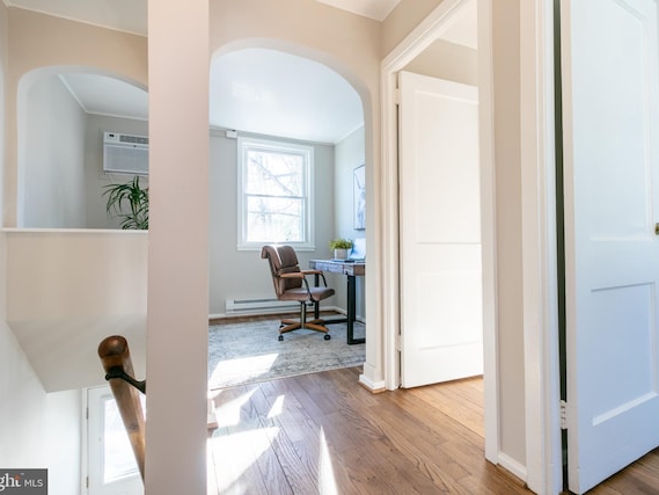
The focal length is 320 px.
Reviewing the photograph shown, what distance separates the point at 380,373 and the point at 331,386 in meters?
0.33

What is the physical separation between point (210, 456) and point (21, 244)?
55.5 inches

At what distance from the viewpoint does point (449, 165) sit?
84.3 inches

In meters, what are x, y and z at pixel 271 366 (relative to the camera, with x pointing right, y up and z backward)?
(-0.44, -0.91, -2.47)

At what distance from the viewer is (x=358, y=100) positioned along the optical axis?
11.0ft

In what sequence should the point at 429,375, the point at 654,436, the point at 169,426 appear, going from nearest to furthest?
1. the point at 169,426
2. the point at 654,436
3. the point at 429,375

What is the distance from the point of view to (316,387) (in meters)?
2.07

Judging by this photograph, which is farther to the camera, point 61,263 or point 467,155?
point 467,155

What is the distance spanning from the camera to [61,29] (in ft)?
5.67

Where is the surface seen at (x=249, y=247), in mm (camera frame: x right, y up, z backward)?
(-1065, 0, -4357)

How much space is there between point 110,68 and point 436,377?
265cm

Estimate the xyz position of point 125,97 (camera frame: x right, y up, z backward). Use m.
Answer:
(-2.04, 1.50, -3.30)

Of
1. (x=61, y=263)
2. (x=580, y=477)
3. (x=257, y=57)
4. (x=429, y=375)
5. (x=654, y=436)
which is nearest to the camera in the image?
(x=580, y=477)

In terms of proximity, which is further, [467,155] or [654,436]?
[467,155]

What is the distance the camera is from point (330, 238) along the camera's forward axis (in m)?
4.77

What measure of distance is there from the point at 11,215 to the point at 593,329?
268cm

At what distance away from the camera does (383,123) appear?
2.04 meters

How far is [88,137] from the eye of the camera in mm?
3635

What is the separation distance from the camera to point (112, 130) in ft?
12.3

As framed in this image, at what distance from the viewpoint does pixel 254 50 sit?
8.11 ft

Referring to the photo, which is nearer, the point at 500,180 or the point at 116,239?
the point at 500,180

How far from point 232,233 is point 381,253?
2.76 metres

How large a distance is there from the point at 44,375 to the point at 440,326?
8.14ft
